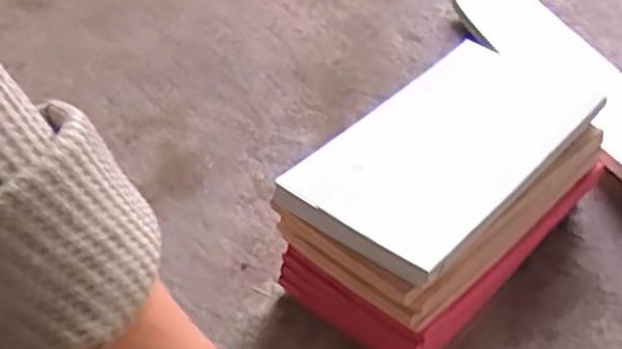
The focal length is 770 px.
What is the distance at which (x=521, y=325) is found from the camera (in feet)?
2.204

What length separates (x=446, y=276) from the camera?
0.583m

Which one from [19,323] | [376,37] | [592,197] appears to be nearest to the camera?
[19,323]

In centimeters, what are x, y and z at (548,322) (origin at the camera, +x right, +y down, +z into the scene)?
(21.0, 13.1, 67.2)

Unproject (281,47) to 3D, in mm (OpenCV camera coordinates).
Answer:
(-40, -172, 1044)

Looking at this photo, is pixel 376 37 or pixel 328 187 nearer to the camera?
pixel 328 187

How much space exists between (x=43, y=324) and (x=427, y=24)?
918 millimetres

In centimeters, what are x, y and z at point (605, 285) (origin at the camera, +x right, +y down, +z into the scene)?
(27.2, 10.3, 69.7)

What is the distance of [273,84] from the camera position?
0.978 m

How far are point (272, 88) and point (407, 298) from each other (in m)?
0.461

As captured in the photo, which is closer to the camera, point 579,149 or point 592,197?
point 579,149

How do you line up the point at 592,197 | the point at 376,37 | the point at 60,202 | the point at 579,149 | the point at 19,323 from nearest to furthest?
the point at 19,323
the point at 60,202
the point at 579,149
the point at 592,197
the point at 376,37

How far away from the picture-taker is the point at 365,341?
0.645 m

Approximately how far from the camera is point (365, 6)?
1111 millimetres

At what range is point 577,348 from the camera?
643 mm

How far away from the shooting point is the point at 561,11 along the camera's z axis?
1083mm

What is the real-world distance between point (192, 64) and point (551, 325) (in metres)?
0.586

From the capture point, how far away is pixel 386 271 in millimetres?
580

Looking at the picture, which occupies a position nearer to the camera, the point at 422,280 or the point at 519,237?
the point at 422,280

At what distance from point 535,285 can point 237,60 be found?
0.501 m

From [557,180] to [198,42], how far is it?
1.859ft

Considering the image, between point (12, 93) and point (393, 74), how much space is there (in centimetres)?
75.2

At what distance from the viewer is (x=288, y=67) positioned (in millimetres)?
1001
